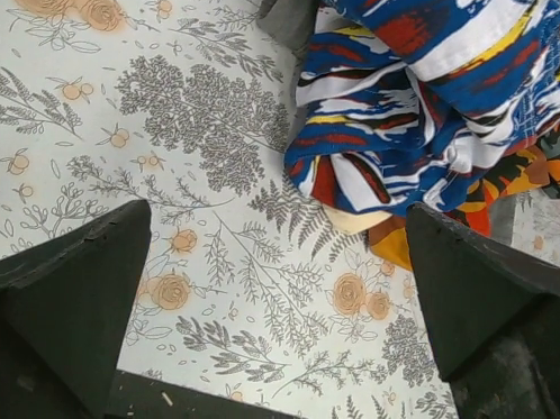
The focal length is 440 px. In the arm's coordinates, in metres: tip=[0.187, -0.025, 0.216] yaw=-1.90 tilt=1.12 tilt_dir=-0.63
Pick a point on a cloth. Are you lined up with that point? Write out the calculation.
Cloth: pixel (400, 133)
Where the gripper would land if lowered vertically: (134, 218)
Error right in the picture ≈ 0.199 m
Error up in the picture ≈ 0.075 m
Picture right, in the arm's axes = (cos(yaw), sin(yaw)) = (cos(-1.90), sin(-1.90)) = (-0.323, -0.946)
Picture up, in the arm's axes = (-sin(yaw), cos(yaw)) = (0.946, -0.323)
Move = error right × picture right + error up × picture up = 0.199 × (-0.323, -0.946) + 0.075 × (0.946, -0.323) = (0.007, -0.212) m
Target = tip + move = (0.187, -0.025) + (0.007, -0.212) = (0.194, -0.237) m
Length of the move = √(0.007² + (-0.212)²) = 0.212 m
Lined up (within 0.02 m)? 0.212 ≥ 0.02, so no
